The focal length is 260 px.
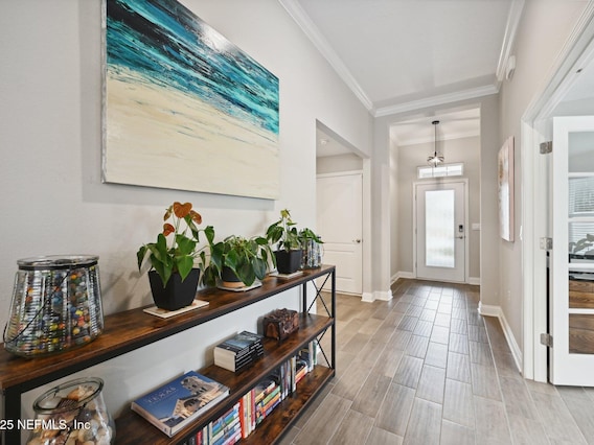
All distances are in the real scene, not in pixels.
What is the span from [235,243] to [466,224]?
4873 mm

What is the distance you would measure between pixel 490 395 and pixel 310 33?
122 inches

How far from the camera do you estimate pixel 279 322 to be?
63.4 inches

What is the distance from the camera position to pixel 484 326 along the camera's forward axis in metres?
2.84

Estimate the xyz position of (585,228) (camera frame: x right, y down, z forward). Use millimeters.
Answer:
(2035, 41, 1746)

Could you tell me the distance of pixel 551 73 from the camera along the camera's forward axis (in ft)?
4.46

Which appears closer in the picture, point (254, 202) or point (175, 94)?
point (175, 94)

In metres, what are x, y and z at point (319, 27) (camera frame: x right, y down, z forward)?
(0.20, -1.67, 2.24)

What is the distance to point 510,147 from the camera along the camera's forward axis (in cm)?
233

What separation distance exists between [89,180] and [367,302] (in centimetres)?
357

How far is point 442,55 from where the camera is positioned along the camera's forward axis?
2.55m

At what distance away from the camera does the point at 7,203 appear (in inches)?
31.7

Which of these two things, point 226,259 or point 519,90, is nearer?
point 226,259

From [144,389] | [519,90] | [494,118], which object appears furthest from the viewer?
[494,118]

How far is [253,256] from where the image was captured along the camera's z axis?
1.29 meters

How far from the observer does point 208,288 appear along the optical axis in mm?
1349

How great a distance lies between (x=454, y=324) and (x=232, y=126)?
122 inches

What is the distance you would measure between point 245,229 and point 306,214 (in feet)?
2.37

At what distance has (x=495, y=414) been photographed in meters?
1.55

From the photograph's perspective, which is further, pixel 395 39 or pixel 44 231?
pixel 395 39

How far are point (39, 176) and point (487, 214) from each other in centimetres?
403

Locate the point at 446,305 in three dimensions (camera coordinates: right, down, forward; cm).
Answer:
(210, 117, 357)

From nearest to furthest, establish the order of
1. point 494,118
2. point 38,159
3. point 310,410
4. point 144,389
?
point 38,159
point 144,389
point 310,410
point 494,118
